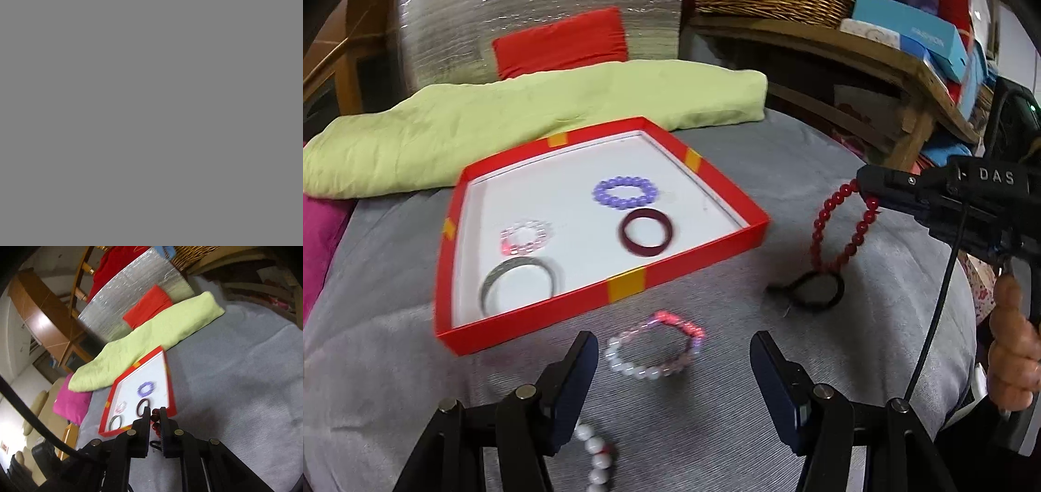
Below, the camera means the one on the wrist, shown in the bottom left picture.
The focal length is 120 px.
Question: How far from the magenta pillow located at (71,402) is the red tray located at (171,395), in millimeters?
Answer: about 671 mm

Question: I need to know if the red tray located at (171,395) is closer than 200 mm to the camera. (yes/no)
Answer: no

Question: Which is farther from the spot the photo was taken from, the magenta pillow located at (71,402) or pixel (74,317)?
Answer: pixel (74,317)

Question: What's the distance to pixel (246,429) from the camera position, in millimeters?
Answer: about 114 mm

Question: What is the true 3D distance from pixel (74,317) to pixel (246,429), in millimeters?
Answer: about 1475 mm

